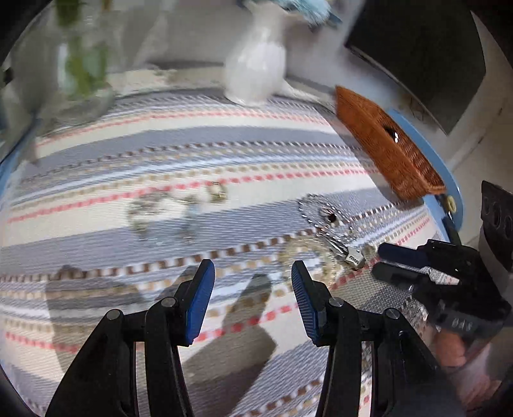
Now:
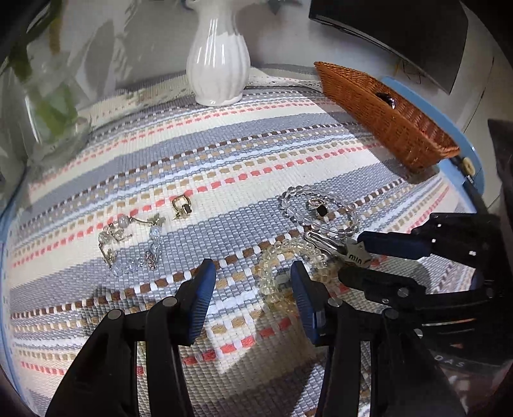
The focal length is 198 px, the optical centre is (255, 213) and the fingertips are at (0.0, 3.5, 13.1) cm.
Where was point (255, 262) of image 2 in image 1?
[279, 250]
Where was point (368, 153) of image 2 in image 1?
[367, 177]
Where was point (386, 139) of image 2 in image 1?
[384, 167]
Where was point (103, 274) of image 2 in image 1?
[131, 244]
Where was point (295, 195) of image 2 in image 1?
[310, 201]
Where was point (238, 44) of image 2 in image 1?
[281, 56]
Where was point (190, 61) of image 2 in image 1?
[232, 58]
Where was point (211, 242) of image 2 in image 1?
[243, 228]
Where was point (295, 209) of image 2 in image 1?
[311, 213]
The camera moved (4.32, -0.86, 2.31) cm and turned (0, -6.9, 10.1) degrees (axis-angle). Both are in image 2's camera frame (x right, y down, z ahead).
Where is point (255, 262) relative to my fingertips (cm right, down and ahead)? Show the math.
Same point in image 1: (279, 250)
Lens distortion: small
Without the rotation = (279, 250) rotated by (0, 6.9, -10.1) degrees = (310, 244)
Disparity in x = 310 - 255 = 55 px
Pixels from centre = 310 - 255 = 55 px
Depth = (focal length * move right - pixels from centre * move ahead) / disparity = (198 * 4.32 - 55 * 2.31) / 55 = (855.36 - 127.05) / 55 = 728.31 / 55 = 13.2 cm
Right of the camera = (x - centre x) * depth / focal length = (255 - 255) * 13.2 / 198 = 0.0 cm
Down from the camera = (y - centre y) * depth / focal length = (262 - 213) * 13.2 / 198 = 3.3 cm
From the fingertips = (right, down, depth) - fingertips = (0.0, 3.3, 13.2) - (0.0, 3.5, 13.1) = (0.0, -0.2, 0.1) cm
Between the fingers? yes
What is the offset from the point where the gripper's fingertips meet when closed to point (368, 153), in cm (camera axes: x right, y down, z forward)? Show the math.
Same point in image 1: (367, 177)
Lens distortion: noticeable, but triangulation still works here
Without the rotation = (367, 177) rotated by (0, 6.9, -10.1) degrees = (392, 151)
Disparity in x = 392 - 368 = 24 px
Pixels from centre = 392 - 255 = 137 px
Depth = (focal length * move right - pixels from centre * move ahead) / disparity = (198 * 4.32 - 137 * 2.31) / 24 = (855.36 - 316.47) / 24 = 538.89 / 24 = 22.5 cm
Right of the camera ~ 15.2 cm
Down from the camera ~ -8.0 cm
From the fingertips = (right, down, depth) - fingertips = (15.2, -8.0, 22.5) - (0.0, 3.5, 13.1) = (15.2, -11.5, 9.4) cm
Between the fingers? no
